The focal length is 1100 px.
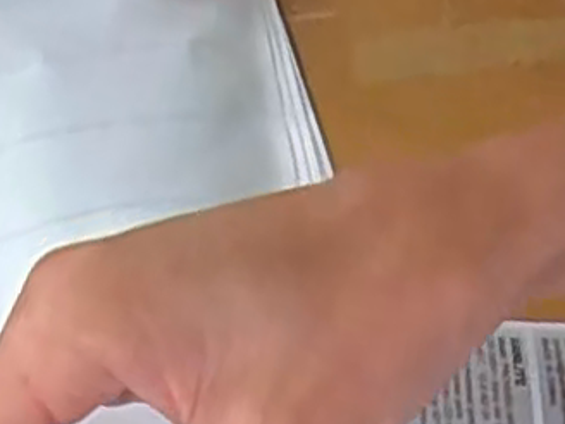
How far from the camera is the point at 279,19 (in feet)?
1.49

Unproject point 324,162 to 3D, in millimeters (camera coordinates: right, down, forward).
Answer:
(15, -18, 408)

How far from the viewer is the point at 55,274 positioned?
0.19 metres

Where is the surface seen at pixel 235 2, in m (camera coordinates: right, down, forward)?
(-0.020, -0.087, 0.455)

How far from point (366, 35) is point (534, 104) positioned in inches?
2.84

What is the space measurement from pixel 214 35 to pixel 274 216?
0.25m

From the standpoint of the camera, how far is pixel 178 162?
0.38 meters

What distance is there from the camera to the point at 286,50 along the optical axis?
0.44 meters

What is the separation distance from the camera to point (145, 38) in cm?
42.9

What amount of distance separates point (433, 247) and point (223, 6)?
0.27m

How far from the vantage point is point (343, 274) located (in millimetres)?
193

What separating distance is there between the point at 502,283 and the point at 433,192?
0.02 meters

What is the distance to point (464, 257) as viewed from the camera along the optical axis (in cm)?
20.2

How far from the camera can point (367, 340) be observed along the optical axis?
0.629 feet

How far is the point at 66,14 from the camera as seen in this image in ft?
1.43

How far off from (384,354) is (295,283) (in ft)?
0.06

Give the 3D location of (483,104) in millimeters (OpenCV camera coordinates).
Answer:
(77, -41, 426)

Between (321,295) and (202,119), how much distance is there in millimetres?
222
